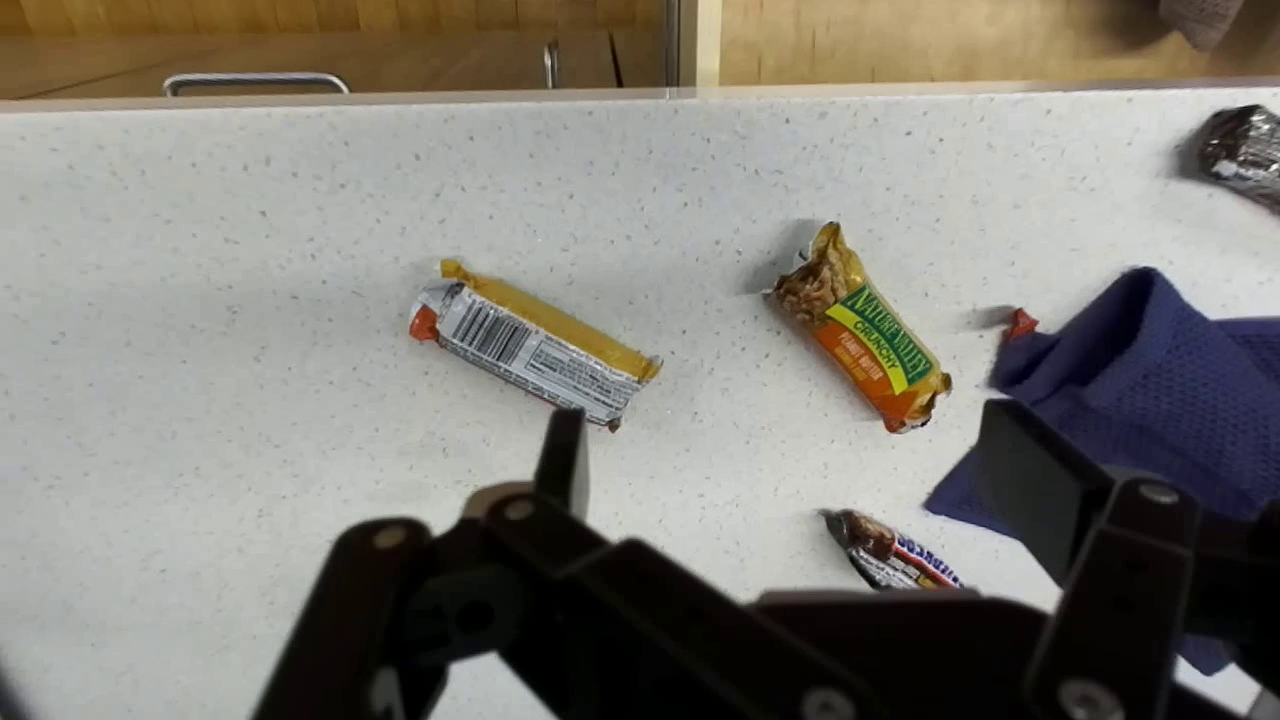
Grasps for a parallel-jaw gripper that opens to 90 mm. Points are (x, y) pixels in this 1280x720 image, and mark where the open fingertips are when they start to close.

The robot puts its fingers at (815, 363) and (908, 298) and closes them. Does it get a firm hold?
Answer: Yes

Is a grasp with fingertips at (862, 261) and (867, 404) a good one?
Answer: No

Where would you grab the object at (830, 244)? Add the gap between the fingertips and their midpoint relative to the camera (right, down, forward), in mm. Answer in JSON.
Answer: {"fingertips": [[812, 363], [907, 294]], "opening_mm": 59, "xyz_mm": [111, -12, 382]}

